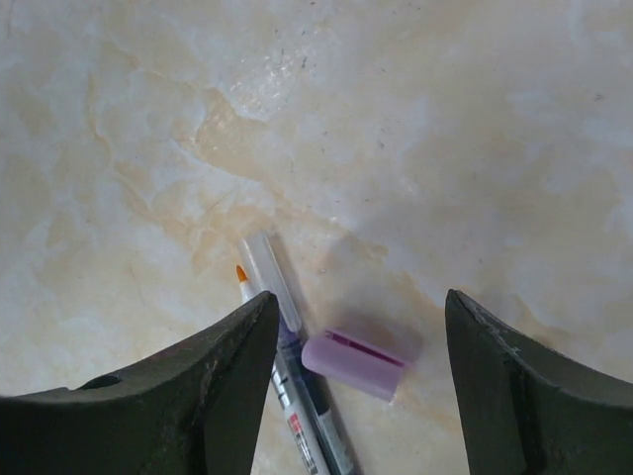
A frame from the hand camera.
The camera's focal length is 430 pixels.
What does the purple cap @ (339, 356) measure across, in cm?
In reality, the purple cap @ (339, 356) is 1.8 cm wide.
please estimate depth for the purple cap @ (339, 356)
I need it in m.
Looking through the camera, the purple cap @ (339, 356) is about 0.167 m away.
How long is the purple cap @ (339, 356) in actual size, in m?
The estimated length of the purple cap @ (339, 356) is 0.039 m.
